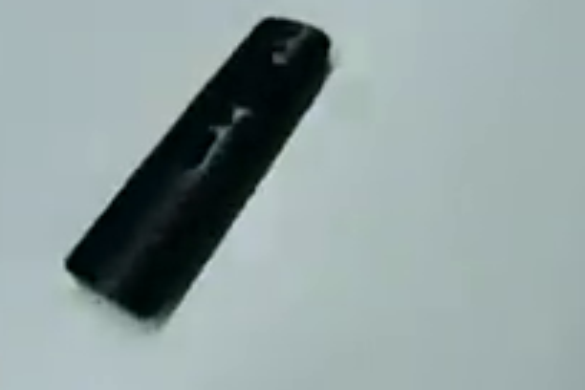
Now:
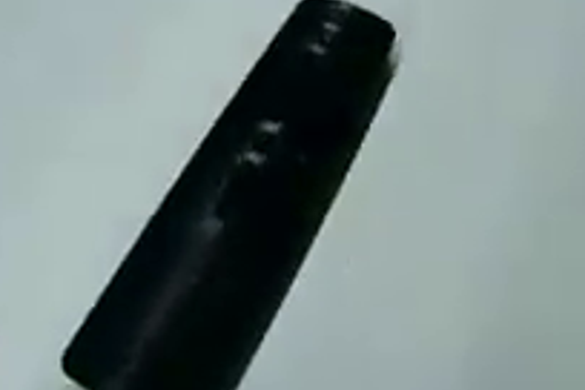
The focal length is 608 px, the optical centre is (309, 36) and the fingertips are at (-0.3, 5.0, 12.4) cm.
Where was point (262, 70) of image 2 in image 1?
[224, 76]
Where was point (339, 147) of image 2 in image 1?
[279, 130]
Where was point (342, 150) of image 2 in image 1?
[280, 132]
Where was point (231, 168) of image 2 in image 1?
[198, 147]
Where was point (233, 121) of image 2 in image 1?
[203, 115]
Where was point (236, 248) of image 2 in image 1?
[193, 203]
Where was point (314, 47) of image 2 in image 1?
[274, 58]
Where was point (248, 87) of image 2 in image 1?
[210, 90]
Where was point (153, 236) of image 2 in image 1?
[121, 207]
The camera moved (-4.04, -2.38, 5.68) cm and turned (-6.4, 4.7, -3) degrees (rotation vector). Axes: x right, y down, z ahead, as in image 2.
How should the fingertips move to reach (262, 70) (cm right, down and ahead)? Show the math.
Match in image 1: (224, 76)
Lens distortion: small
Corrected for the turn = (224, 76) rotated by (6.4, -4.7, 3) degrees = (172, 2)
Shift in x = 172 - 262 = -90 px
Pixels from centre = 172 - 309 = -137 px
Depth = (focal length · move right - pixels from centre · move ahead) / shift = (608 · (-4.04) - (-137) · 5.68) / (-90) = (-2456.32 - (-778.16)) / (-90) = -1678.16 / (-90) = 18.6 cm
Right of the camera = (x - centre x) · depth / focal length = (262 - 309) · 18.6 / 608 = -1.4 cm
Down from the camera = (y - centre y) · depth / focal length = (70 - 36) · 18.6 / 608 = 1.0 cm
Offset = (right, down, depth) - fingertips = (-1.4, 1.0, 18.6) - (-0.3, 5.0, 12.4) = (-1.1, -4.0, 6.2) cm
Between the fingers? no
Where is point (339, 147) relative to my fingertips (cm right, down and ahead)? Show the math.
Match in image 1: (279, 130)
Lens distortion: small
Corrected for the turn = (279, 130) rotated by (6.4, -4.7, 3) degrees = (226, 59)
Shift in x = 226 - 339 = -113 px
Pixels from centre = 226 - 309 = -83 px
Depth = (focal length · move right - pixels from centre · move ahead) / shift = (608 · (-4.04) - (-83) · 5.68) / (-113) = (-2456.32 - (-471.44)) / (-113) = -1984.88 / (-113) = 17.6 cm
Right of the camera = (x - centre x) · depth / focal length = (339 - 309) · 17.6 / 608 = 0.9 cm
Down from the camera = (y - centre y) · depth / focal length = (147 - 36) · 17.6 / 608 = 3.2 cm
Offset = (right, down, depth) - fingertips = (0.9, 3.2, 17.6) - (-0.3, 5.0, 12.4) = (1.2, -1.8, 5.2) cm
Between the fingers? no
